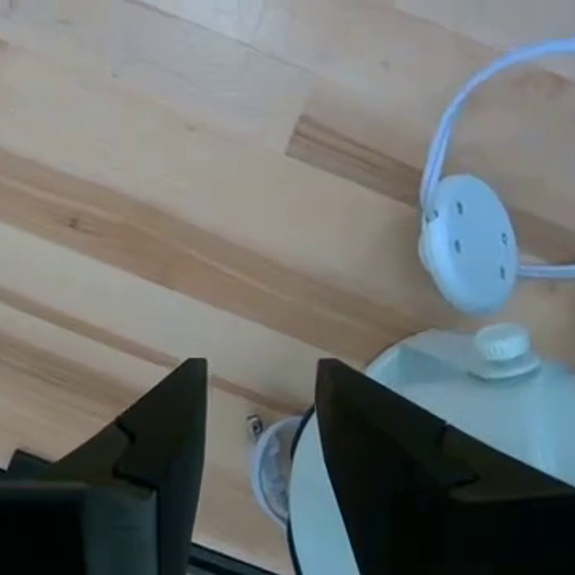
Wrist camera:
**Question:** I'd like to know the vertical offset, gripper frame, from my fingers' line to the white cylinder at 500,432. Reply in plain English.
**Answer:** A correction of 43 mm down.

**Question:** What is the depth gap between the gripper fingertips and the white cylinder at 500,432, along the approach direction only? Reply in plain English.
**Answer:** It's 40 mm.

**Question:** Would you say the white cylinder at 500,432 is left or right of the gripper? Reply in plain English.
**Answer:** My answer: right.

